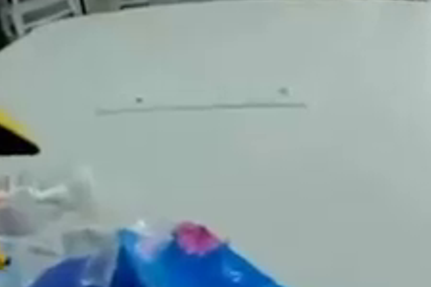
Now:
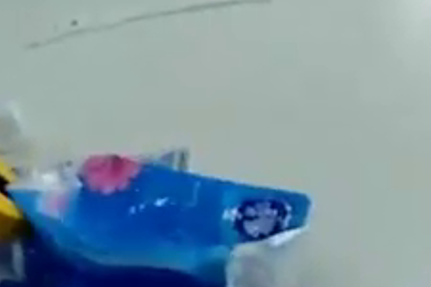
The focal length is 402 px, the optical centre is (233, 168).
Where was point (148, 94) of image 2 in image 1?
[202, 182]
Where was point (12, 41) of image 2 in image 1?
[80, 102]
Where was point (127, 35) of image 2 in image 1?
[186, 121]
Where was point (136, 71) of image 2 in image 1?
[193, 159]
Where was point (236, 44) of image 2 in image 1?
[279, 147]
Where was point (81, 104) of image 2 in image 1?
[144, 180]
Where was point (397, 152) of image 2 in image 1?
[393, 258]
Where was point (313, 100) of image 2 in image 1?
[334, 207]
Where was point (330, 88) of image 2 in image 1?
[350, 198]
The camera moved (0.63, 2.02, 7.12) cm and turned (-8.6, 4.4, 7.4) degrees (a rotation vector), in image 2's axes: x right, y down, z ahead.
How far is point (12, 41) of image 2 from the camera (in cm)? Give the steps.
Same point in image 1: (80, 102)
Lens distortion: too large to triangulate
Depth by eye ≈ 45.0 cm
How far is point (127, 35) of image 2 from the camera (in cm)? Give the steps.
Same point in image 1: (186, 121)
Lens distortion: too large to triangulate
Depth by eye ≈ 39.1 cm
